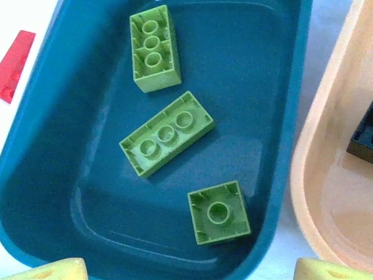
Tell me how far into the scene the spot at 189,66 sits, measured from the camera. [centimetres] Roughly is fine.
Its depth is about 25 centimetres.
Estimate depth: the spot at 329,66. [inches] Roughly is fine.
The camera is 6 inches from the spot at 329,66.
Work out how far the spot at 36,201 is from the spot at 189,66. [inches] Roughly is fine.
Around 6 inches.
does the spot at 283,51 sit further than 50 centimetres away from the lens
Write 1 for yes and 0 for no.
0
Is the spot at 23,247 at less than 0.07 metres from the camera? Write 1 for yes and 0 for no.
0
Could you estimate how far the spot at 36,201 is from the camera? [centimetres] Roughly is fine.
The depth is 20 centimetres.
